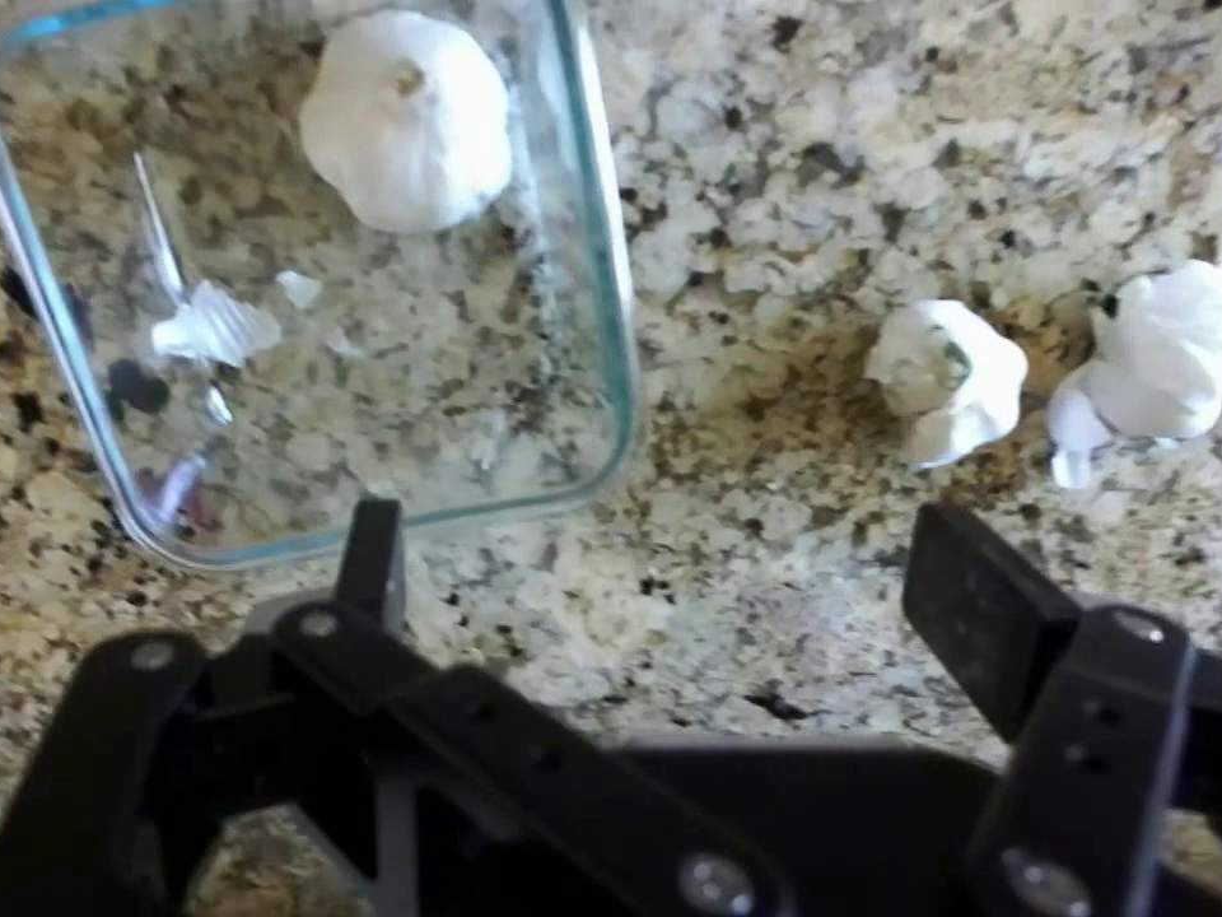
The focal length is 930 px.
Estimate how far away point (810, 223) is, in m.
0.310
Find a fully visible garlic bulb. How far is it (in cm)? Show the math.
Position in the image: (1178, 335)
Opposite edges: (1116, 307), (1175, 439)
Span in pixels = sqrt((1175 - 1116)^2 + (439 - 307)^2) = 145 px
Physical span ≈ 4.6 cm
Depth = focal length * physical span / span in pixels = 930 * 4.6 / 145 = 29.5 cm
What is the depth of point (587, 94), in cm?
29.7
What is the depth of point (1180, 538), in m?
0.348
